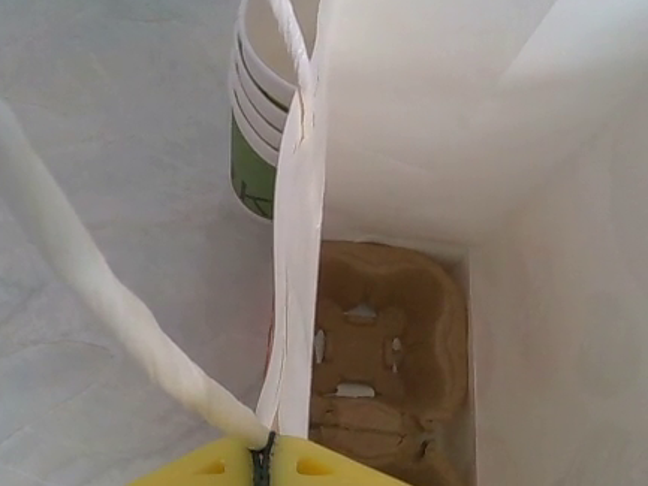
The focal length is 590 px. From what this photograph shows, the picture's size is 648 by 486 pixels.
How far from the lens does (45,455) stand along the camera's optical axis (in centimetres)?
30.6

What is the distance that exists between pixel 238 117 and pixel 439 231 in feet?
0.407

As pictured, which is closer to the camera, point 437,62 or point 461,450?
point 437,62

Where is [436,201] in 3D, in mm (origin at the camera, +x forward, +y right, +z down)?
(303, 55, -21)

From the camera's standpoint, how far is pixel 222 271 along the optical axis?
0.373 metres

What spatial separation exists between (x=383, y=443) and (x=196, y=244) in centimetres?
16.7

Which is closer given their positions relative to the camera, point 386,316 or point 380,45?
point 380,45

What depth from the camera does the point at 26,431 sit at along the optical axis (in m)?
0.308

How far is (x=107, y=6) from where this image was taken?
1.415 ft

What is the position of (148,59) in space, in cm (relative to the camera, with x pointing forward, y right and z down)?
(42.2, -12.9, -13.6)

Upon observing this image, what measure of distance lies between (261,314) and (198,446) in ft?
0.287

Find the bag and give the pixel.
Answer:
(536, 112)

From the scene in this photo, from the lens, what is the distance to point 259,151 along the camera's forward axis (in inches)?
11.84

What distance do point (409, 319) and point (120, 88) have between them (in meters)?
0.255

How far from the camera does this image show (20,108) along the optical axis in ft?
1.255

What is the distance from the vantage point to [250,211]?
394 millimetres

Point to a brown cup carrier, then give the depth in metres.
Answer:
(386, 353), 0.339 metres

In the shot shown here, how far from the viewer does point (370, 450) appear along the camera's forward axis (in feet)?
1.021

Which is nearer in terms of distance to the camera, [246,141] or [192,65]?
[246,141]
